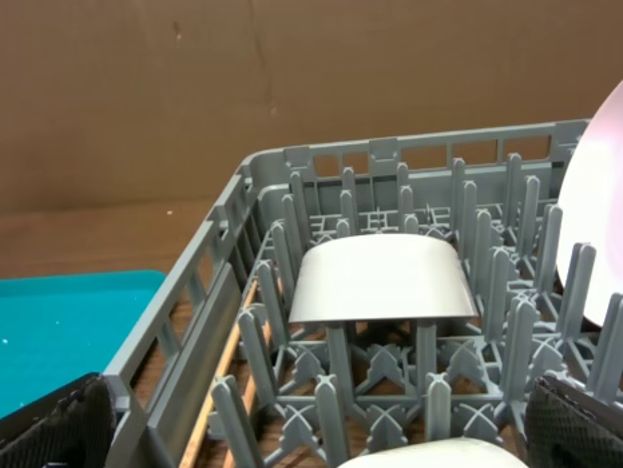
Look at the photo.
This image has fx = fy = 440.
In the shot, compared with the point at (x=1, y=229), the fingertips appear lower.
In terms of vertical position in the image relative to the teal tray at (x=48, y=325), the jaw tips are further down.
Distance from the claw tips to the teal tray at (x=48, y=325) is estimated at 43 centimeters.
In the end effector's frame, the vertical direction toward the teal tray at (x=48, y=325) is down.
